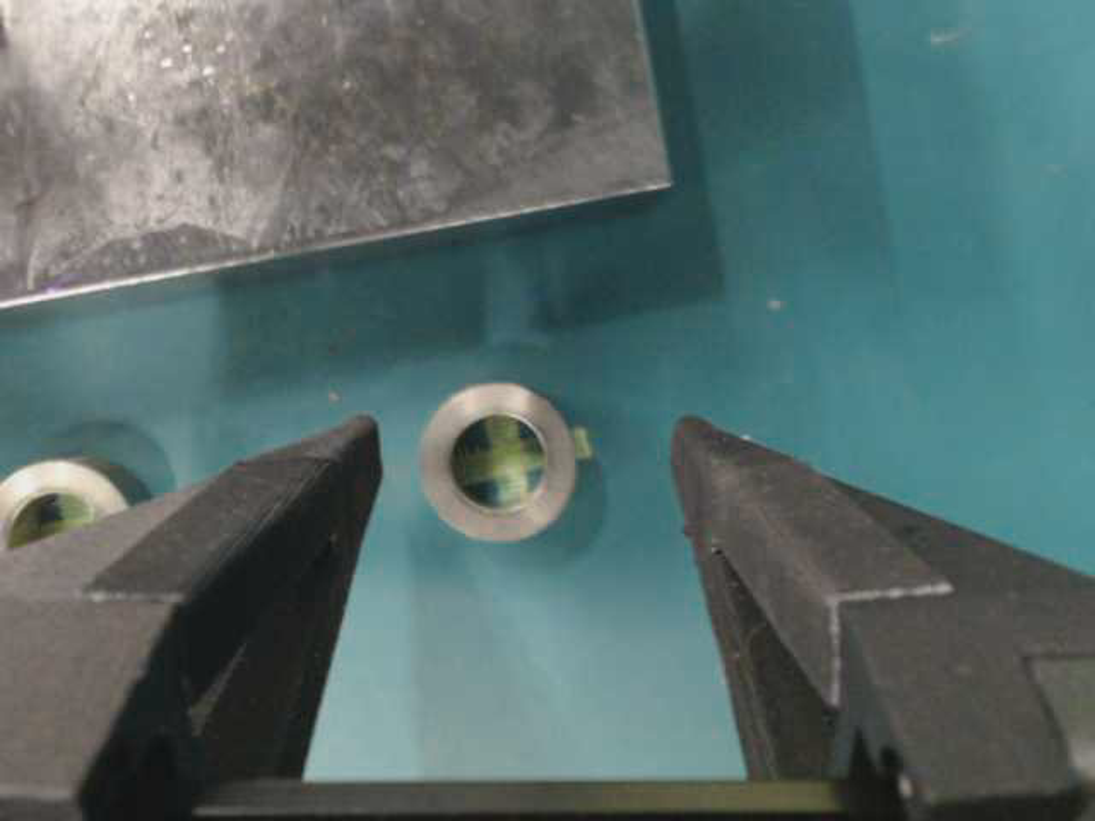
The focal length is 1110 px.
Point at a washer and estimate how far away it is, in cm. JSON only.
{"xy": [493, 459], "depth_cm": 18.4}
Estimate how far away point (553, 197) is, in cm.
15.9
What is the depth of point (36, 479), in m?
0.17
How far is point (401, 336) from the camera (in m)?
0.18
